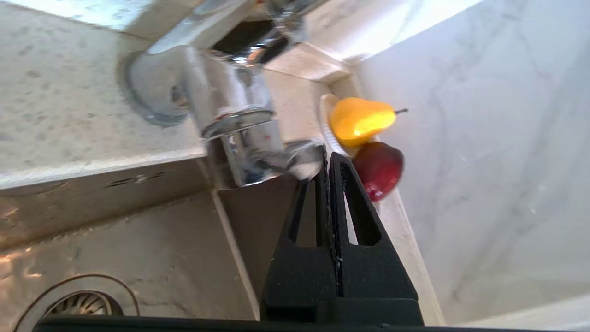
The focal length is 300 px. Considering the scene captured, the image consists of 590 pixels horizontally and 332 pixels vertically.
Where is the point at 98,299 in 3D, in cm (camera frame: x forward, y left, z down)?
(33.9, 22.6, 14.9)

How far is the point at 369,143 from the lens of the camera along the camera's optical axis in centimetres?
47.3

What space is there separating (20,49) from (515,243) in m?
0.585

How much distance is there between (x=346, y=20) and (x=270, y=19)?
6.81 inches

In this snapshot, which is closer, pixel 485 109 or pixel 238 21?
pixel 238 21

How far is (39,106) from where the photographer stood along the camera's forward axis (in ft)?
0.491

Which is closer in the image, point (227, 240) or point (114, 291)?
point (114, 291)

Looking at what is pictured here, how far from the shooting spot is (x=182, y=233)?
0.450m

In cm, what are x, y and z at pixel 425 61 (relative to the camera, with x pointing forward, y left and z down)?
(47.5, -20.7, -17.3)

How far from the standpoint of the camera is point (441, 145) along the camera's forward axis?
48.1 cm

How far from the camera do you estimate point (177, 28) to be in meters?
0.192

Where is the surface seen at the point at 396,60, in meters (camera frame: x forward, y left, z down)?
(0.493, -0.167, -0.180)

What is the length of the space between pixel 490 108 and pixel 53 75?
51.0 centimetres

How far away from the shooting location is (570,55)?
39.5 centimetres

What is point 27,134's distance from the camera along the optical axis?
14.2cm

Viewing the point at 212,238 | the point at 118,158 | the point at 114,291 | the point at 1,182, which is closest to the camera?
the point at 1,182

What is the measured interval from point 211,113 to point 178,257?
1.078 feet

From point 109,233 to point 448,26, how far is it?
0.559 m

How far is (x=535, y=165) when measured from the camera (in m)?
0.426

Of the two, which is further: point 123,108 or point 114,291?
point 114,291

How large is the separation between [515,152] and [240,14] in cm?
44.3

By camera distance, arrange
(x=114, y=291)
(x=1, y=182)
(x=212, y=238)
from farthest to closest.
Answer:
1. (x=212, y=238)
2. (x=114, y=291)
3. (x=1, y=182)

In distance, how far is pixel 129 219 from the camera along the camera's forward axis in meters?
0.396
